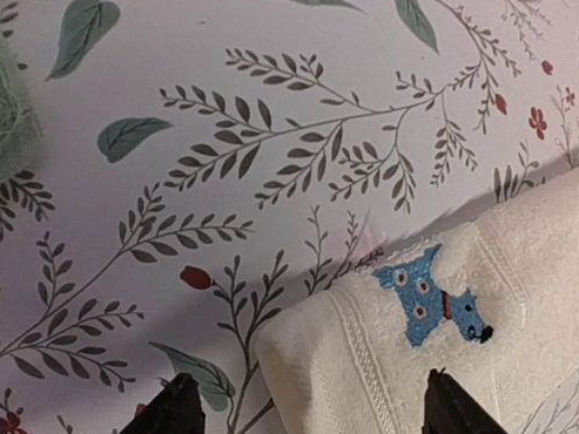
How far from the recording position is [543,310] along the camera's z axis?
0.501 feet

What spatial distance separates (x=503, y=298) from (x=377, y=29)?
11.7 centimetres

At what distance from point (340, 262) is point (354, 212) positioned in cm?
1.8

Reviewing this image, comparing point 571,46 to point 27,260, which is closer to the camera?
point 27,260

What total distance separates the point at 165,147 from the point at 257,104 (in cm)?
3.3

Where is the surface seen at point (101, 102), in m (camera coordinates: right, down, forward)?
(-0.058, -0.034, 0.111)

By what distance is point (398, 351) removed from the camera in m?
0.121

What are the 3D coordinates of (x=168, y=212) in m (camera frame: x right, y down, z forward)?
(-0.037, -0.001, 0.118)

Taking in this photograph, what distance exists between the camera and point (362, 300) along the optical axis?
4.89 inches

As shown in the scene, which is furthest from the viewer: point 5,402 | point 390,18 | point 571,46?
point 571,46

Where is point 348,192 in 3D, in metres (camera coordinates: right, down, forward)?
(0.020, -0.008, 0.138)

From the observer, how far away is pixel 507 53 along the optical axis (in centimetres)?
17.0

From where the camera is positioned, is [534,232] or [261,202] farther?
[534,232]

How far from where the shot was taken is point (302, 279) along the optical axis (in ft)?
0.435

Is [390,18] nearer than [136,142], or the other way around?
[136,142]

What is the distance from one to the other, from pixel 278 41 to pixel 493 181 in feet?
0.366

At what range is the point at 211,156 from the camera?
122 mm

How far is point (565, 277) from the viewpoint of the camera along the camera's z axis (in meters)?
0.163

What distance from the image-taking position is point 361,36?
5.55 inches

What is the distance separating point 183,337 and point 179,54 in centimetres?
9.0

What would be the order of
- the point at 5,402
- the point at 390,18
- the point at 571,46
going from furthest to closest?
the point at 571,46 > the point at 390,18 > the point at 5,402

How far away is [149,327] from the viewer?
116 millimetres
